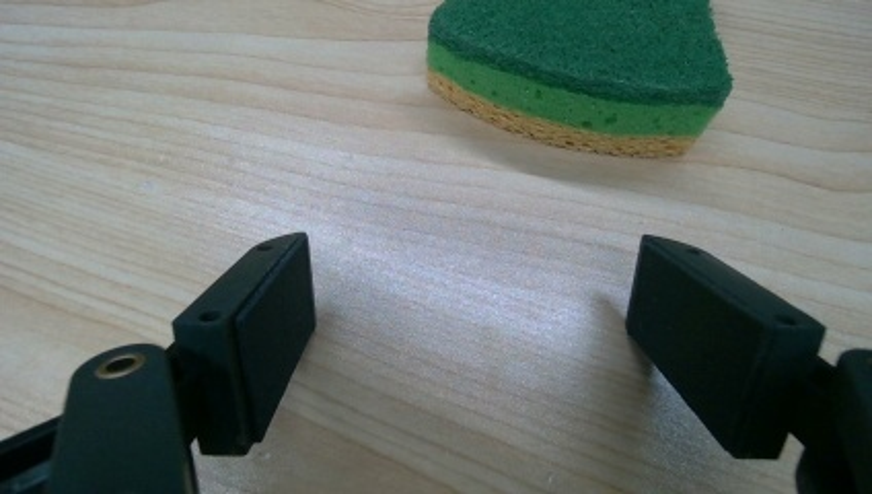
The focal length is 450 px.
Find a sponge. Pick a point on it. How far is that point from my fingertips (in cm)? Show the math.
Where the fingertips would meet: pixel (470, 272), depth ≈ 11.2 cm
Sponge: pixel (591, 75), depth ≈ 10.8 cm
Ahead = object depth - fingertip depth = 10.8 - 11.2 = -0.4 cm
Right of the fingertips ≈ 2.9 cm
Down from the fingertips ≈ -4.8 cm
Straight-line distance = sqrt(ahead^2 + right^2 + down^2) = sqrt((-0.4)^2 + 2.9^2 + (-4.8)^2) = 5.6 cm
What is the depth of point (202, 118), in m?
0.14
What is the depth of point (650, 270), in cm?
8.4
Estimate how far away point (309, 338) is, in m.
0.10
